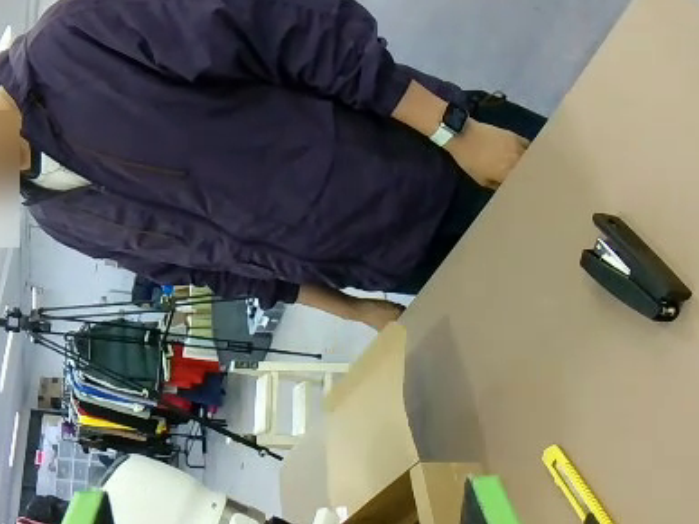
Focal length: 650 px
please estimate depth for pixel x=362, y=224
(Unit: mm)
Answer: I'd estimate 945 millimeters.
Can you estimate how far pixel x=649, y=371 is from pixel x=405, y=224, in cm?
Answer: About 50.4 centimeters.
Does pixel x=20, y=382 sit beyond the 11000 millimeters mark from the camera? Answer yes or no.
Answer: No
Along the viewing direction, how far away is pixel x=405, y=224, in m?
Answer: Its depth is about 0.972 meters.
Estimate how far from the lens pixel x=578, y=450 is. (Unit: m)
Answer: Approximately 0.584 meters.
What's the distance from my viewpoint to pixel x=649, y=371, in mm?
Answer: It's about 523 millimeters away.
